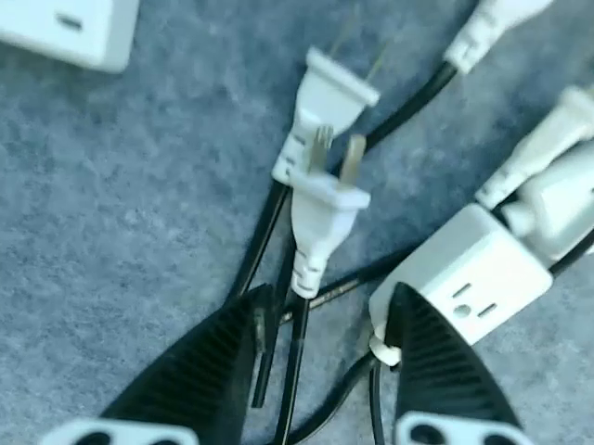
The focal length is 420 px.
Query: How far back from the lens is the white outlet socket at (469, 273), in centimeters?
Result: 12
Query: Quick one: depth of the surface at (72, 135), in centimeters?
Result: 13
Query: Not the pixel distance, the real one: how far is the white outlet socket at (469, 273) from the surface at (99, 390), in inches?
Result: 5
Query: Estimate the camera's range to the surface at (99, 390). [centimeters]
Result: 16
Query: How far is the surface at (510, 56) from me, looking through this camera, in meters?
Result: 0.13
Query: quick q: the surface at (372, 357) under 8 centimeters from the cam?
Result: No
